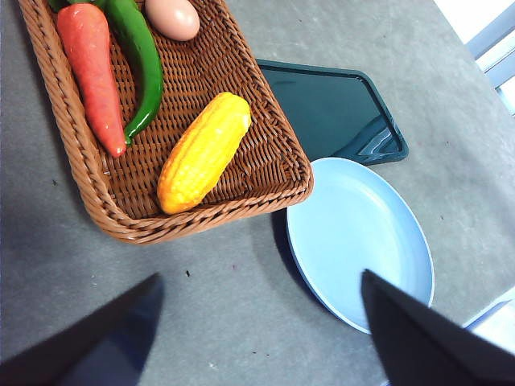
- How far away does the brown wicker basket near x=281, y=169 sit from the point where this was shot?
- 35.0 centimeters
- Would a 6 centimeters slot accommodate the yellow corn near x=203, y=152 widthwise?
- Yep
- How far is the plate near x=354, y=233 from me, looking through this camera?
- 42.5 centimeters
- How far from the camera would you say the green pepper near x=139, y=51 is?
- 33.8 centimeters
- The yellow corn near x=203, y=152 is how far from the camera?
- 29.9 centimeters
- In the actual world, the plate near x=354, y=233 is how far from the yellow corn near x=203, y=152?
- 21.5 centimeters
